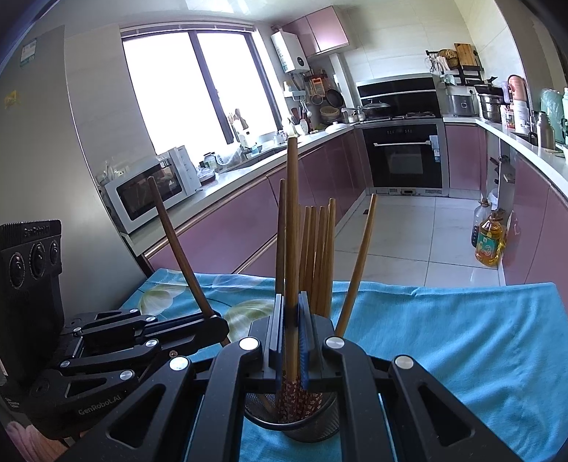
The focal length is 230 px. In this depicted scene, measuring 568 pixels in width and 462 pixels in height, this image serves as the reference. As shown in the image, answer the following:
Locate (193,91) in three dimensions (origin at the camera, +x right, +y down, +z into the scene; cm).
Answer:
(-71.6, -111.4, 142.2)

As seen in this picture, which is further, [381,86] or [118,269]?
[381,86]

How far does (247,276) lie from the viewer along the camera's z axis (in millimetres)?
424

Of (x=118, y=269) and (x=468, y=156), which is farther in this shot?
(x=468, y=156)

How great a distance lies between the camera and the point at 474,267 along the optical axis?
1015 mm

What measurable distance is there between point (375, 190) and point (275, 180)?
1.476 metres

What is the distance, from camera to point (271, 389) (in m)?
0.063

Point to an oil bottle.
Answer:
(488, 241)

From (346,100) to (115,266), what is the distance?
2709 millimetres

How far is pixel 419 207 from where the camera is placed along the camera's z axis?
5.880ft

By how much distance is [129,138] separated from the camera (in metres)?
1.009

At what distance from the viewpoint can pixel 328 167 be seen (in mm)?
1654

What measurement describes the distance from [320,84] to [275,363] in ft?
9.356

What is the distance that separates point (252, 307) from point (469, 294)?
0.343 metres

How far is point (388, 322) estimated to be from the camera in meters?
0.250

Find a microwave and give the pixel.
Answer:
[148,190]

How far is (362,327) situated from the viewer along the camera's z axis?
0.259m

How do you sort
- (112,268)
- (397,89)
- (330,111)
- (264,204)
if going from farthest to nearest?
(330,111)
(397,89)
(264,204)
(112,268)

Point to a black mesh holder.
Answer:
(309,420)

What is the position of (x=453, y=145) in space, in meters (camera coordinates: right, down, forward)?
(1.491, -0.793, 1.466)
